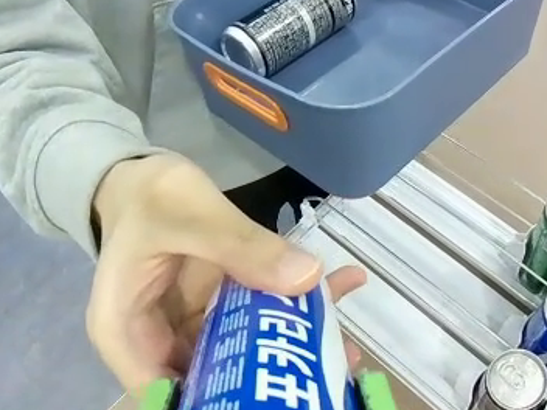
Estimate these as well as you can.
Q: Along the viewing direction, how far away is the surface at (10, 261) (mm)? No need to be exact. Don't use digits.
A: one thousand seven hundred sixty-seven millimetres
Q: Report the depth value at the surface at (66, 160). [mm] No need to be exact. Don't use digits.
A: two hundred ninety-five millimetres
Q: Which is closer: the surface at (36, 27), the blue-and-white can at (264, 382)?
A: the blue-and-white can at (264, 382)
